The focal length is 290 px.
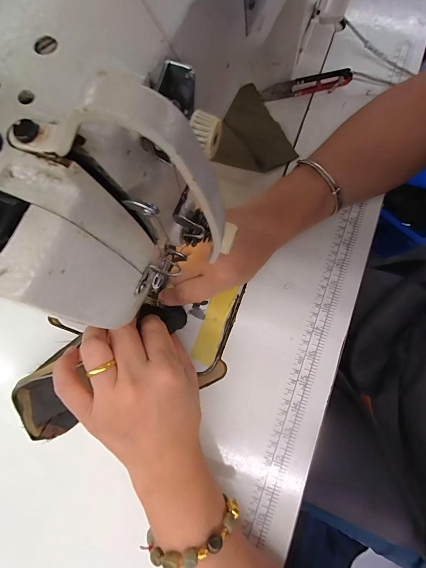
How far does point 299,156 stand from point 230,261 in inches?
7.20

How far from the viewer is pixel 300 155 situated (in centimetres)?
33.8

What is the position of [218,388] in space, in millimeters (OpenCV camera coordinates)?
(6, 103, 286)

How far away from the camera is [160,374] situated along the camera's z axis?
0.201 meters

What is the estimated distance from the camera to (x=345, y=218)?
318 mm

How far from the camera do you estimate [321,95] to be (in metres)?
0.353

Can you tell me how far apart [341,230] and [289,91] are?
178mm

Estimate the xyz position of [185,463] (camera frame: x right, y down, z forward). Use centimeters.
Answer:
(-2.0, 13.2, 21.3)

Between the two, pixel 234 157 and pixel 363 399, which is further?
pixel 363 399

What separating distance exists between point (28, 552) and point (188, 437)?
0.891ft

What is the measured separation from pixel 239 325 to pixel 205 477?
13.3 centimetres

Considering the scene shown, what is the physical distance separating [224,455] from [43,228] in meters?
0.262

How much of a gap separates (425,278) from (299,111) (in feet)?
1.015

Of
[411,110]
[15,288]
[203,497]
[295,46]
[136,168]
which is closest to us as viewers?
[15,288]

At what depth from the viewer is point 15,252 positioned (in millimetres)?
88

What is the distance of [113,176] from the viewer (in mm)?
104

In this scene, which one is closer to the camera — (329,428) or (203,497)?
(203,497)

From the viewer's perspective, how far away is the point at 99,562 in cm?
33.4

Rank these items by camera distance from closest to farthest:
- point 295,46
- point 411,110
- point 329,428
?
point 411,110, point 295,46, point 329,428

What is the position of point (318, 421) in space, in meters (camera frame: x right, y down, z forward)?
(0.101, 0.131, 0.274)

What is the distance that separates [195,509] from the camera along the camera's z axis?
208mm

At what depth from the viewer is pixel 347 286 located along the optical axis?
30.1cm

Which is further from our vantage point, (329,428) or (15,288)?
(329,428)
